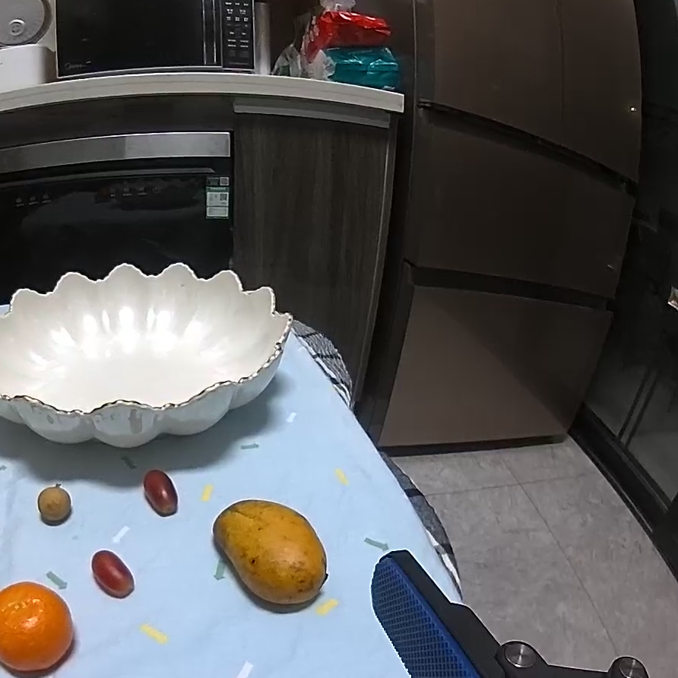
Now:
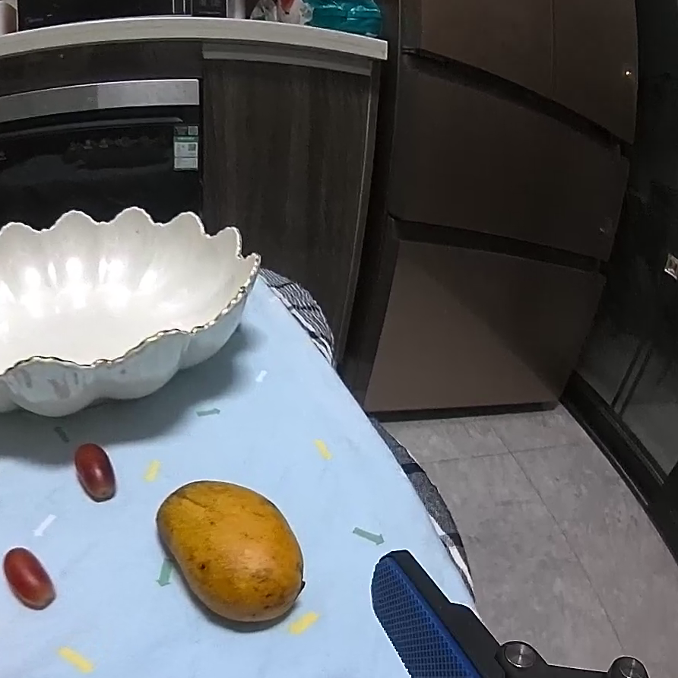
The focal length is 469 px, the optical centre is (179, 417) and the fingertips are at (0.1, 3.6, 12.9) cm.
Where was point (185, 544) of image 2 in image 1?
[238, 545]
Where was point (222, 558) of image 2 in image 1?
[267, 553]
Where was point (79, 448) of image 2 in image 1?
[147, 473]
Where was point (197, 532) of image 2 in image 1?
[248, 535]
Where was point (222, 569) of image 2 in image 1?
[267, 562]
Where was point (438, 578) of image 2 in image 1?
[436, 578]
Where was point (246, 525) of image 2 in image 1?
[285, 530]
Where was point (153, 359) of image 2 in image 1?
[210, 404]
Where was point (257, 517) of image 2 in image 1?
[292, 525]
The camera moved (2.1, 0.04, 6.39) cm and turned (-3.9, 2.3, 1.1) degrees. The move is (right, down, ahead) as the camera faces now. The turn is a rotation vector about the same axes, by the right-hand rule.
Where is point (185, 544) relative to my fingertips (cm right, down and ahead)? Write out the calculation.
Same point in image 1: (238, 545)
Lens distortion: too large to triangulate
Estimated depth ≈ 18.3 cm
Right of the camera = (x − centre x) × depth ÷ focal length = (185 − 179) × 18.3 ÷ 469 = 0.2 cm
Down from the camera = (y − centre y) × depth ÷ focal length = (544 − 417) × 18.3 ÷ 469 = 5.0 cm
Offset = (right, down, depth) − fingertips = (0.2, 5.0, 18.3) − (0.1, 3.6, 12.9) = (0.1, 1.4, 5.4) cm
Would closing now pinch that exact spot? no
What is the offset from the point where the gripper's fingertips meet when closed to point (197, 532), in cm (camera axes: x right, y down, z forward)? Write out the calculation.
Same point in image 1: (248, 535)
Lens distortion: too large to triangulate
Estimated depth ≈ 18.3 cm
Right of the camera = (x − centre x) × depth ÷ focal length = (197 − 179) × 18.3 ÷ 469 = 0.7 cm
Down from the camera = (y − centre y) × depth ÷ focal length = (532 − 417) × 18.3 ÷ 469 = 4.5 cm
Offset = (right, down, depth) − fingertips = (0.7, 4.5, 18.3) − (0.1, 3.6, 12.9) = (0.6, 0.9, 5.4) cm
Would closing now pinch that exact spot? no
